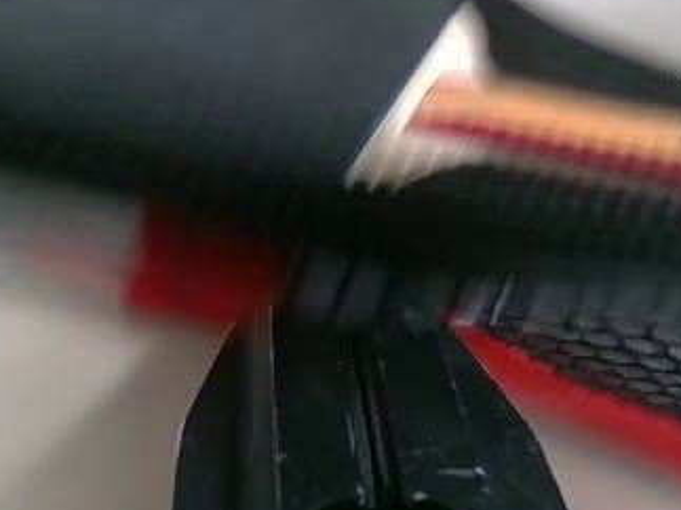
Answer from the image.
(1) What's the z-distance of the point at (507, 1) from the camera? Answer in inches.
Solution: 10.9 inches.
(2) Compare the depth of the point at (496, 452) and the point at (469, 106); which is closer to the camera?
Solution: The point at (496, 452).
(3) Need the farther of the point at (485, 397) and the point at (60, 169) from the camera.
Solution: The point at (60, 169).
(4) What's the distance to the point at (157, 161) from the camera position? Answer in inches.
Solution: 4.0 inches.
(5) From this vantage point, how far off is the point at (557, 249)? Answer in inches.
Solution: 4.1 inches.
